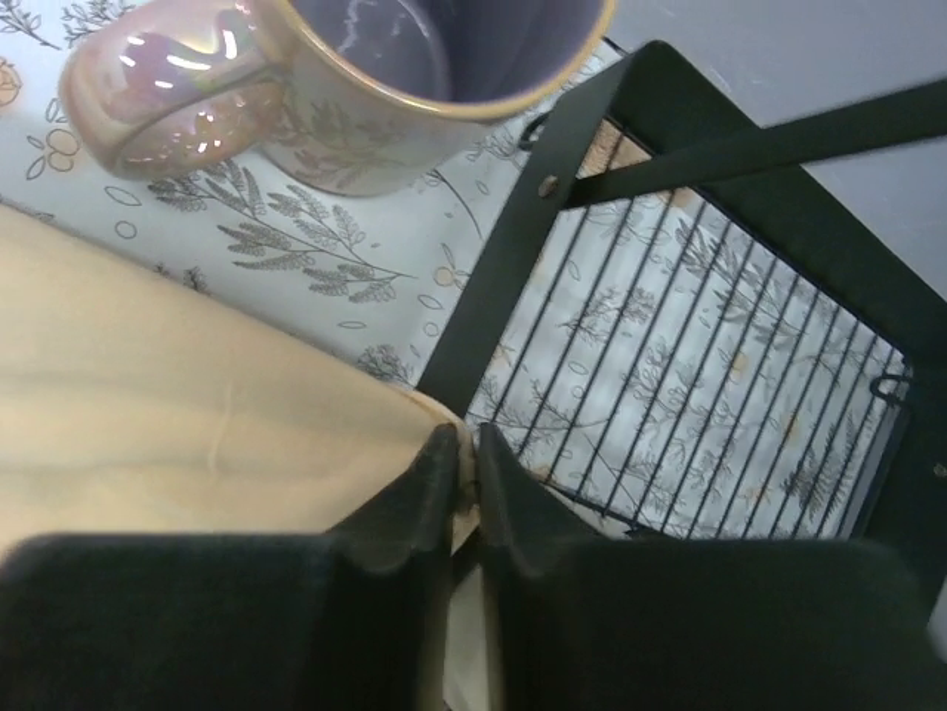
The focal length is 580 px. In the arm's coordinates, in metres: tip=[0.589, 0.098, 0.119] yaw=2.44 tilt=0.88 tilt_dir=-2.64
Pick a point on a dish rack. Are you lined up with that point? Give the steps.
Dish rack: at (708, 359)
Spot straight below the gripper: (413, 409)
Gap right in the image: about 0.173 m
Gap up in the image: about 0.010 m
Image right, in the arm's axes = (cos(yaw), sin(yaw)) = (cos(2.44), sin(2.44)) = (-0.764, 0.645)
Image up, in the arm's axes = (-sin(yaw), cos(yaw)) = (-0.645, -0.764)
Move = gap right * image right + gap up * image up = 0.173 * (-0.764, 0.645) + 0.010 * (-0.645, -0.764) = (-0.139, 0.104) m
New position = tip + move = (0.589, 0.098) + (-0.139, 0.104) = (0.450, 0.202) m
Length of the move = sqrt((-0.139)^2 + 0.104^2) = 0.174 m
Lined up (within 0.02 m)? 0.174 >= 0.02, so no
